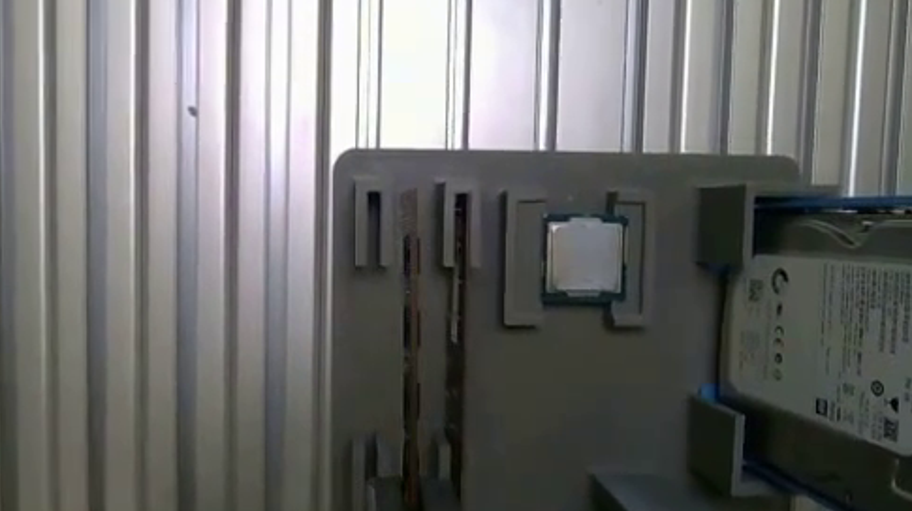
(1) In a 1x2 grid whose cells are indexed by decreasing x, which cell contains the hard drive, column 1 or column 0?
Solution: column 0
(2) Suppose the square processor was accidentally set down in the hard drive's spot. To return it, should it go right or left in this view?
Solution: left
